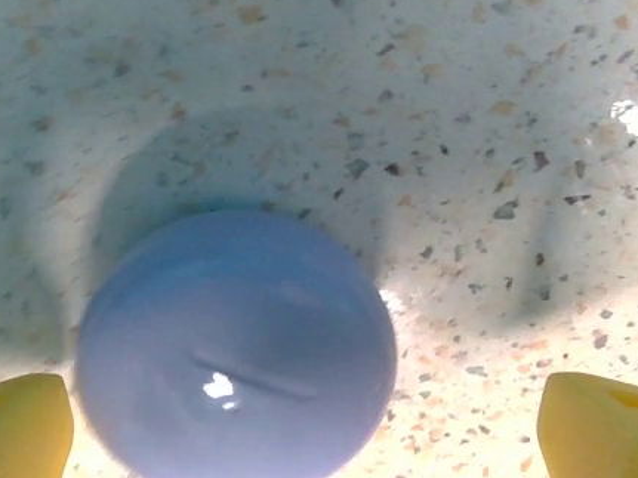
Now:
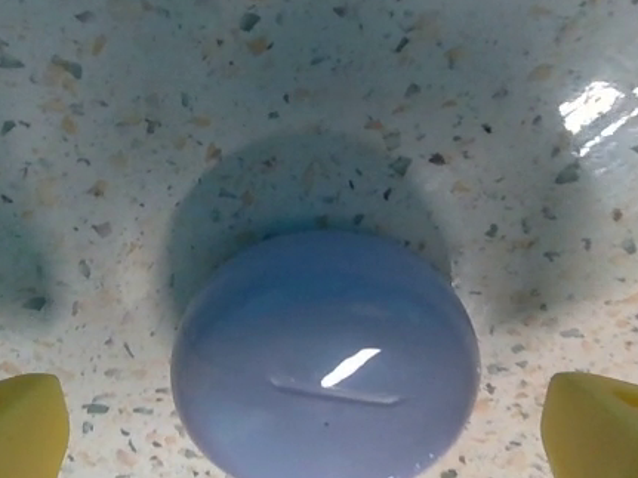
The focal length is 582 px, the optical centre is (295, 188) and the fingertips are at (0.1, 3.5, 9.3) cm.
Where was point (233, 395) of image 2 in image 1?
[144, 363]
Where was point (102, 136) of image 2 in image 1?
[66, 68]
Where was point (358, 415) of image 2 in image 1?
[269, 405]
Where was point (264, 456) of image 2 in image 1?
[160, 438]
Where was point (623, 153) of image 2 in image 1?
[557, 201]
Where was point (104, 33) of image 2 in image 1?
out of view
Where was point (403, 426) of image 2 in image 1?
[311, 425]
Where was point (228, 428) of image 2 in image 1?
[129, 405]
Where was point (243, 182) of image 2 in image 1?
[199, 150]
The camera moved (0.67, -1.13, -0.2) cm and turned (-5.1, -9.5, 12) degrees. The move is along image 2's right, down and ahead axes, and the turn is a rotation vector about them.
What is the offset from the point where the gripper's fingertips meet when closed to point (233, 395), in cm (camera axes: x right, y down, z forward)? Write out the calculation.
Match in image 1: (144, 363)
Lens distortion: small
Corrected for the turn = (144, 363) rotated by (5.1, 9.5, -12) degrees = (277, 321)
Shift in y = 321 - 395 = -74 px
Pixels from centre = 321 - 188 = 133 px
Depth = (focal length × move down - pixels from centre × move ahead) / shift = (582 × (-1.13) - 133 × (-0.2)) / (-74) = (-657.66 - (-26.6)) / (-74) = -631.06 / (-74) = 8.5 cm
Right of the camera = (x - centre x) × depth / focal length = (233 - 295) × 8.5 / 582 = -0.9 cm
Down from the camera = (y - centre y) × depth / focal length = (395 - 188) × 8.5 / 582 = 3.0 cm
From the fingertips = (right, down, depth) - fingertips = (-0.9, 3.0, 8.5) - (0.1, 3.5, 9.3) = (-1.0, -0.5, -0.8) cm
Would the fingertips close on that exact spot? yes
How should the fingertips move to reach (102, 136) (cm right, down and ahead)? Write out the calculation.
Match in image 1: (66, 68)
Lens distortion: small
Corrected for the turn = (66, 68) rotated by (5.1, 9.5, -12) degrees = (144, 60)
Shift in y = 60 - 136 = -76 px
Pixels from centre = 60 - 188 = -128 px
Depth = (focal length × move down - pixels from centre × move ahead) / shift = (582 × (-1.13) - (-128) × (-0.2)) / (-76) = (-657.66 - 25.6) / (-76) = -683.26 / (-76) = 9.0 cm
Right of the camera = (x - centre x) × depth / focal length = (102 - 295) × 9.0 / 582 = -3.0 cm
Down from the camera = (y - centre y) × depth / focal length = (136 - 188) × 9.0 / 582 = -0.8 cm
From the fingertips = (right, down, depth) - fingertips = (-3.0, -0.8, 9.0) - (0.1, 3.5, 9.3) = (-3.1, -4.3, -0.3) cm
Would the fingertips close on that exact spot? no
